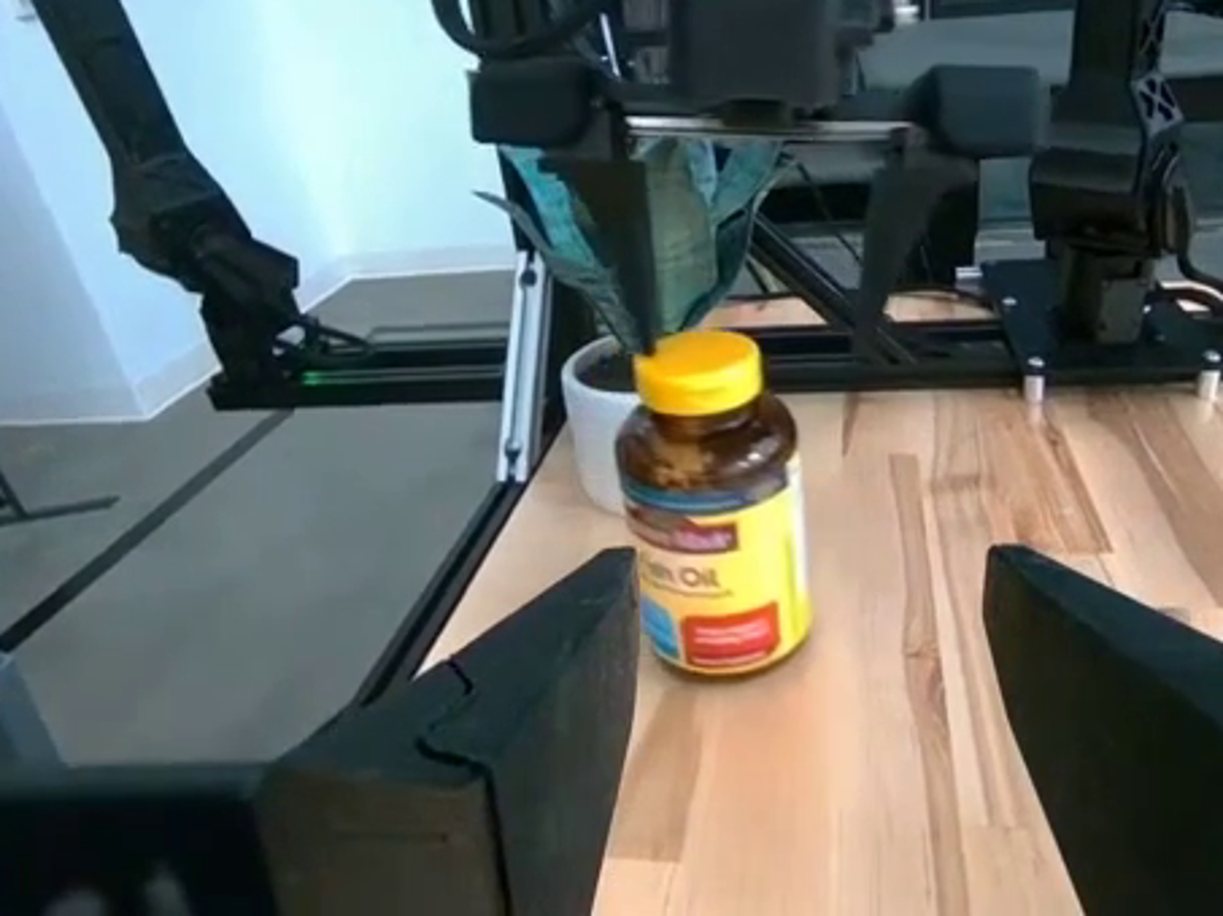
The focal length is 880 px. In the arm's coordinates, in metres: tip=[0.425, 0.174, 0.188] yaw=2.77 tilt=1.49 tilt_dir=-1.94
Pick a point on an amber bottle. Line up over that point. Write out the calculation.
Amber bottle: pixel (722, 506)
Spot straight below the gripper: below the picture
Gap right in the picture: about -0.027 m
Gap up in the picture: about 0.187 m
Picture right, in the arm's axes = (cos(yaw), sin(yaw)) = (cos(2.77), sin(2.77)) = (-0.932, 0.363)
Picture up, in the arm's axes = (-sin(yaw), cos(yaw)) = (-0.363, -0.932)
Move = gap right * picture right + gap up * picture up = -0.027 * (-0.932, 0.363) + 0.187 * (-0.363, -0.932) = (-0.043, -0.184) m
Target = tip + move = (0.425, 0.174) + (-0.043, -0.184) = (0.382, -0.010) m
Distance to move = sqrt((-0.043)^2 + (-0.184)^2) = 0.189 m
Lined up to begin with (within 0.02 m)? 0.189 >= 0.02, so no
